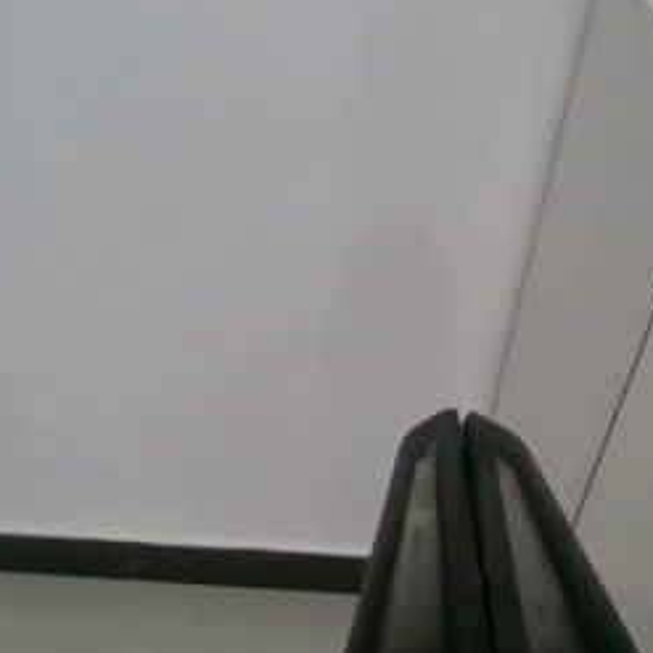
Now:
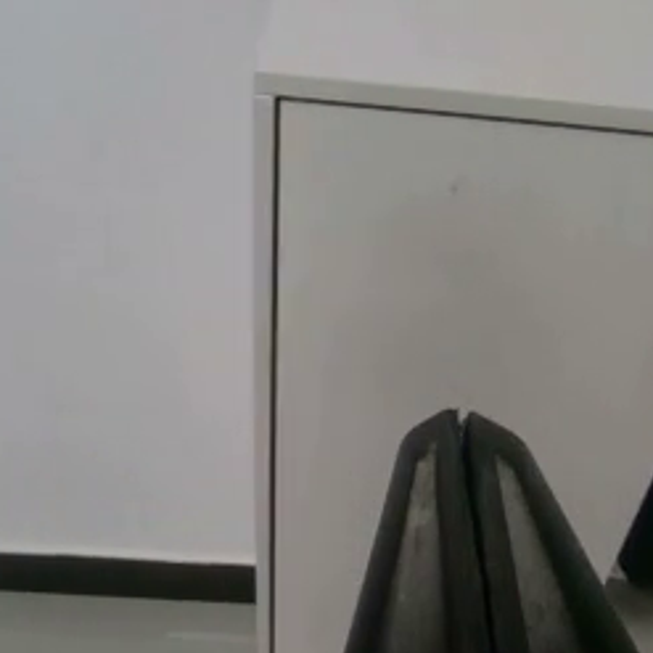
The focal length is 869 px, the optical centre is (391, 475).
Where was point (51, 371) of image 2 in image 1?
[279, 372]
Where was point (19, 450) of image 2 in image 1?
[231, 448]
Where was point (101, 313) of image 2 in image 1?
[339, 316]
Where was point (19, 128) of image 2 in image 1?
[299, 141]
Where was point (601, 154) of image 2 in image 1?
out of view
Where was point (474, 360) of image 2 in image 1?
out of view
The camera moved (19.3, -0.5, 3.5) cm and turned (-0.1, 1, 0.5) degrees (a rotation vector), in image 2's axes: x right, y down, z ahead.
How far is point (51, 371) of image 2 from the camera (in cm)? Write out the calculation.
Same point in image 1: (279, 372)
Lens distortion: small
Without the rotation = (279, 372) rotated by (0.1, -1, -0.5) degrees = (263, 371)
Parallax in x = 263 - 51 = 212 px
Pixels from centre = 263 - 391 = -128 px
Depth = (focal length × move right - pixels from centre × move ahead) / parallax = (869 × 19.3 - (-128) × 3.5) / 212 = (16771.7 - (-448)) / 212 = 17219.7 / 212 = 81.2 cm
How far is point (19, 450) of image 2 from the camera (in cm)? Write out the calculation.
Same point in image 1: (231, 448)
Lens distortion: small
Without the rotation = (231, 448) rotated by (0.1, -1, -0.5) degrees = (215, 448)
Parallax in x = 215 - 19 = 196 px
Pixels from centre = 215 - 391 = -176 px
Depth = (focal length × move right - pixels from centre × move ahead) / parallax = (869 × 19.3 - (-176) × 3.5) / 196 = (16771.7 - (-616)) / 196 = 17387.7 / 196 = 88.7 cm
